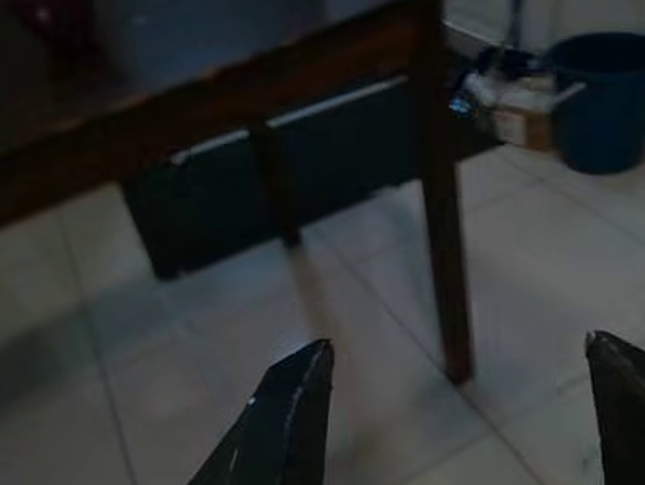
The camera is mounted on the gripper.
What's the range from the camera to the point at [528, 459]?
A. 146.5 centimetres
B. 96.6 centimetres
B
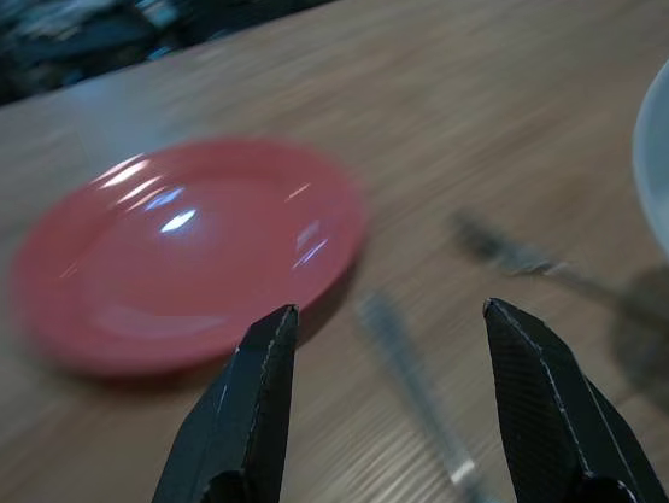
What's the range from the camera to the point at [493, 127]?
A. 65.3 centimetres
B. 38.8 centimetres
B
